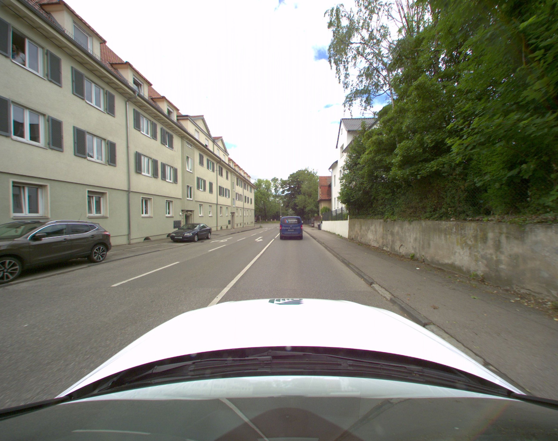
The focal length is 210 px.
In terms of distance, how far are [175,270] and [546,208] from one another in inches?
350

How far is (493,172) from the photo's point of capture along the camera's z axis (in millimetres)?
4857

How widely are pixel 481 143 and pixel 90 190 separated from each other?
1572 cm

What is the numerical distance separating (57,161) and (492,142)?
1534cm

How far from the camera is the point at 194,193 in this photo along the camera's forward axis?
22.4 meters

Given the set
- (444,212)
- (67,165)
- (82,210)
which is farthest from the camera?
(82,210)

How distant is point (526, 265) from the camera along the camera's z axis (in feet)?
12.8

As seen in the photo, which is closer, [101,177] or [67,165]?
[67,165]

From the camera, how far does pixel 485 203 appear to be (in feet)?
17.5

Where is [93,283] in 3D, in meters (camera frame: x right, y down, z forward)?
(-4.97, 1.66, 5.49)

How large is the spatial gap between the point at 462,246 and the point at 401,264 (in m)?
1.80

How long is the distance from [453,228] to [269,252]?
691 cm

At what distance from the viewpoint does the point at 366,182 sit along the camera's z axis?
423 inches

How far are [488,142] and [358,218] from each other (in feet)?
32.0

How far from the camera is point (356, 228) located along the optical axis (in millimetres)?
14229

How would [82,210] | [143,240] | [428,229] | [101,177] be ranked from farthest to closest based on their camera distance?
[143,240], [101,177], [82,210], [428,229]

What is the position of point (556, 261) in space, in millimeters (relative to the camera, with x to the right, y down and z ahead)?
(4548, 688, 3468)

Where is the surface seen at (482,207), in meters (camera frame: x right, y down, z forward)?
(5.11, -0.30, 5.34)

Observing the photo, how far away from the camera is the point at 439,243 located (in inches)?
245

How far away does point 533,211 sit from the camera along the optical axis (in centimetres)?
406

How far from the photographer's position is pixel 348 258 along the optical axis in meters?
8.05

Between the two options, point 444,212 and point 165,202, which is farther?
point 165,202

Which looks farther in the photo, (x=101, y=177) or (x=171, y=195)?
(x=171, y=195)
